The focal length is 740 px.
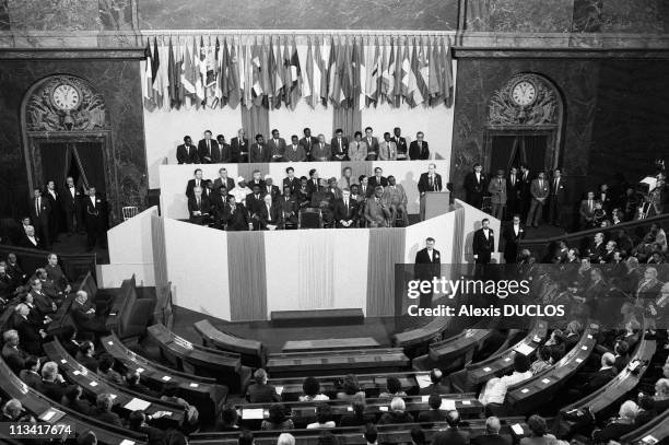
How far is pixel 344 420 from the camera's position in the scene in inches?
359

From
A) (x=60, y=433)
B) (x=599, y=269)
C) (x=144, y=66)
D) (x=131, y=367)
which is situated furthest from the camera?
(x=144, y=66)

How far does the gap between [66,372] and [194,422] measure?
6.94ft

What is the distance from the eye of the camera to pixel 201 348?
12.2m

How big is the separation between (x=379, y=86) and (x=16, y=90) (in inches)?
348

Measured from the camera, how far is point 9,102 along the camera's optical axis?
1770cm

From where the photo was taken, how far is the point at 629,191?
1755 cm

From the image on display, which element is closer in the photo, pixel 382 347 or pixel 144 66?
pixel 382 347

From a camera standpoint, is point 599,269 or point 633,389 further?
point 599,269

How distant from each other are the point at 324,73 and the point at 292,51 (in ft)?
3.14

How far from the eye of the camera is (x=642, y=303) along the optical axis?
11953 millimetres

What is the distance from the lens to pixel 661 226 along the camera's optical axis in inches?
615

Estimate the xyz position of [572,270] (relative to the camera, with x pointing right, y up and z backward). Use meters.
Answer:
(4.43, -0.90, -13.77)

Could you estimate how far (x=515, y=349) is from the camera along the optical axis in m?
11.7

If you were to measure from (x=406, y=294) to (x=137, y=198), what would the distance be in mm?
7838

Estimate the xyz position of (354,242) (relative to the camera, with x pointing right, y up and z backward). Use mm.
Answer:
(394, -383, -14406)

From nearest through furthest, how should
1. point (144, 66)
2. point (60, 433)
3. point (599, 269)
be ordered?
point (60, 433), point (599, 269), point (144, 66)

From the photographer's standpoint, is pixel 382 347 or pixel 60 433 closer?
pixel 60 433

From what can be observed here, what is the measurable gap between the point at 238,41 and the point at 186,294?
6898 millimetres

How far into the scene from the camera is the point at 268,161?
58.5 ft

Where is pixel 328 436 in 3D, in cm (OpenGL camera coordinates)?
(-6, -225, -777)

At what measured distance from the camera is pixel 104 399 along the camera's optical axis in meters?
9.05

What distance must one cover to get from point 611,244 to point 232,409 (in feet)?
27.7
